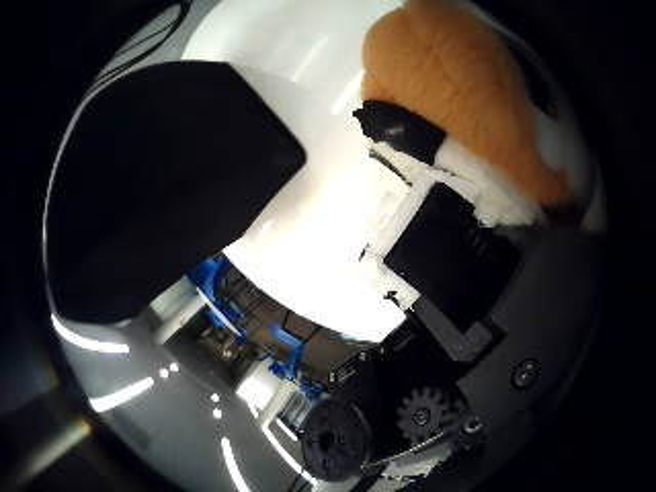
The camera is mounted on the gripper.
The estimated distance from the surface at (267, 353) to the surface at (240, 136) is 6.66 m.
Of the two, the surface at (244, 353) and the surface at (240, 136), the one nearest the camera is the surface at (240, 136).
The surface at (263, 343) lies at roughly 4.71 m from the camera.
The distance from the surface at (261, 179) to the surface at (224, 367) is 6.85 m.
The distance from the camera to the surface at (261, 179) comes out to 0.14 m.
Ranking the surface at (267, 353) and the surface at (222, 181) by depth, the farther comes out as the surface at (267, 353).
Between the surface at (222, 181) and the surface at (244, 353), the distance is 6.98 m.
